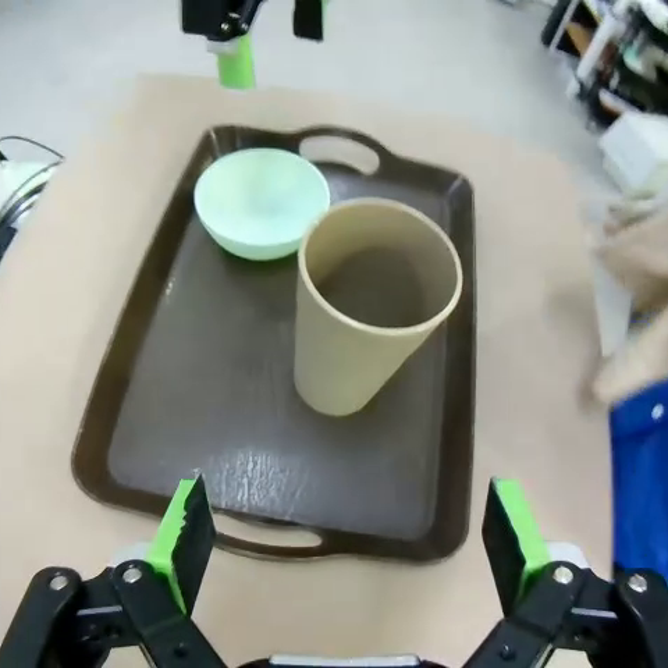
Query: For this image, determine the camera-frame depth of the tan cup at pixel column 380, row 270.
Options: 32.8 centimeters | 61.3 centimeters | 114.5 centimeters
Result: 32.8 centimeters
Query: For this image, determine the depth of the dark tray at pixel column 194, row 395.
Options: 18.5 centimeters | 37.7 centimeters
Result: 37.7 centimeters
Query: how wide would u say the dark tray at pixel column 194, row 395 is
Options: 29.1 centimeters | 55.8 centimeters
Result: 29.1 centimeters
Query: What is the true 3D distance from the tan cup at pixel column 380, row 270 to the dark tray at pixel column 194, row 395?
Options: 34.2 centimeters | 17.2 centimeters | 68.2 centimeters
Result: 17.2 centimeters
